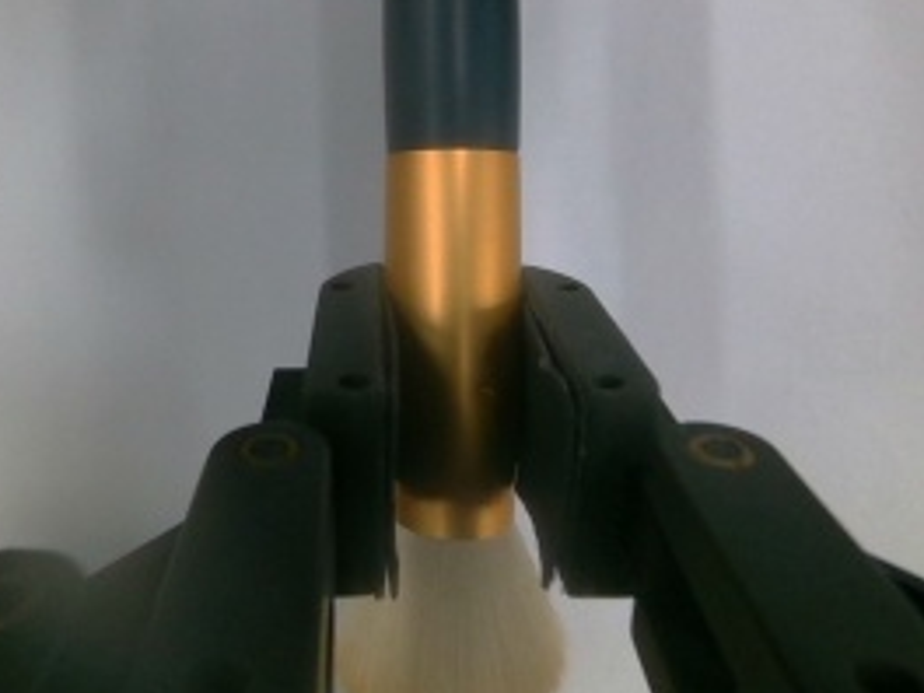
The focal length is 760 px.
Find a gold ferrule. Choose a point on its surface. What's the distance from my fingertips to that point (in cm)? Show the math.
Where the fingertips would meet: at (440, 326), depth ≈ 11.2 cm
Gold ferrule: at (453, 337), depth ≈ 7.8 cm
Forward = object depth - fingertip depth = 7.8 - 11.2 = -3.4 cm
Right of the fingertips ≈ -0.1 cm
Down from the fingertips ≈ -0.1 cm
Total distance = √(forward² + right² + down²) = √((-3.4)² + (-0.1)² + (-0.1)²) = 3.4 cm
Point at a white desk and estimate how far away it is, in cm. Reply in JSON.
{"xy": [862, 127], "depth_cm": 15.7}
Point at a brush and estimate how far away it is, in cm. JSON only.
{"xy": [449, 127], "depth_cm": 7.3}
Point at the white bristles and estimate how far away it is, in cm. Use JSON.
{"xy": [453, 635], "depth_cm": 7.8}
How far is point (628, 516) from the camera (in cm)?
7.1
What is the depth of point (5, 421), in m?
0.18
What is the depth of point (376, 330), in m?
0.08
